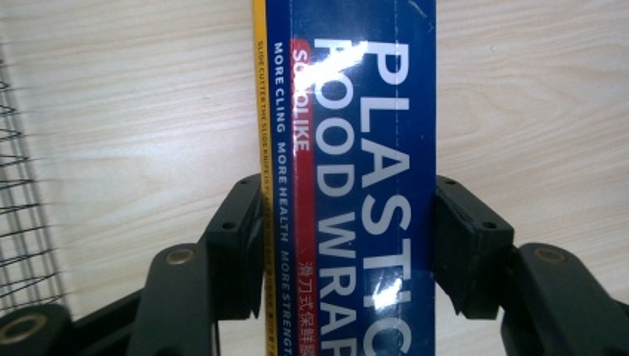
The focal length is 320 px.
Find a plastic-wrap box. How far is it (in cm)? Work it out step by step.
Pixel: (346, 76)
Edge pixels: (263, 178), (433, 178)
Span in pixels = 433 - 263 = 170 px
True span: about 4.5 cm
Depth = focal length * true span / span in pixels = 320 * 4.5 / 170 = 8.5 cm
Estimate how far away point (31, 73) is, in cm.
17.6
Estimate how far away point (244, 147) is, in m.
0.188
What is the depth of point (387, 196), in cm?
8.4
